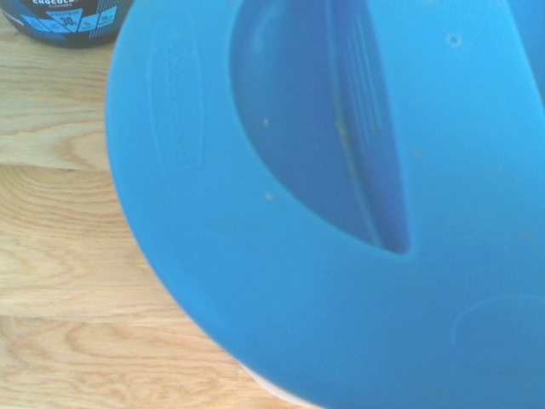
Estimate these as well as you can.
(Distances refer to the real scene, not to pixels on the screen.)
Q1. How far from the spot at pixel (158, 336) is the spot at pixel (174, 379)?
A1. 2.8 cm

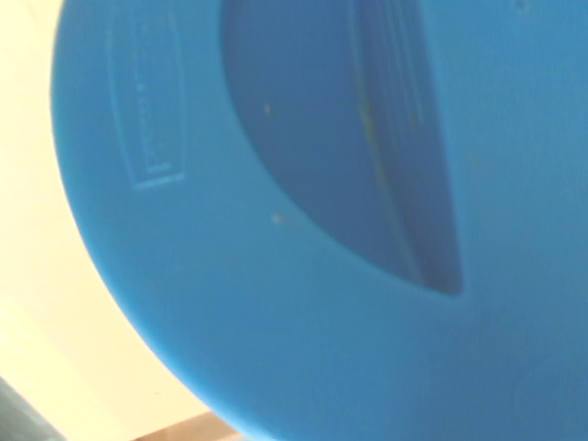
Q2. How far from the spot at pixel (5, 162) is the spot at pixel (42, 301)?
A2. 11.1 cm

